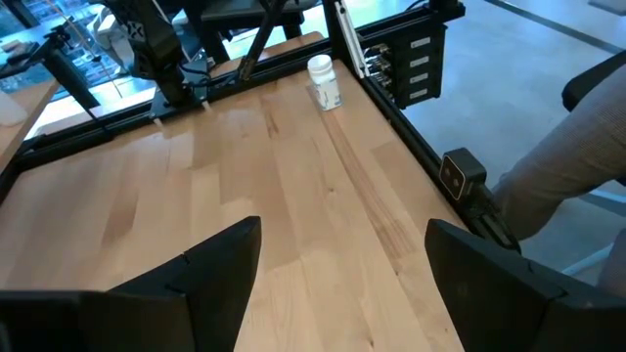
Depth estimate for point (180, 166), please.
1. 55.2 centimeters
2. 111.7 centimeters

1. 55.2 centimeters

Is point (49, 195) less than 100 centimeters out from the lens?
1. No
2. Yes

2. Yes

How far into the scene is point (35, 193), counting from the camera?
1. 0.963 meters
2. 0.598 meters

2. 0.598 meters

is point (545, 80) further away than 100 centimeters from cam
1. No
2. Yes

2. Yes

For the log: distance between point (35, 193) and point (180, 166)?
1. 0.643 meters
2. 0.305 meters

2. 0.305 meters

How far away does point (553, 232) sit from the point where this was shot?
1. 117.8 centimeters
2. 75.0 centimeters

1. 117.8 centimeters

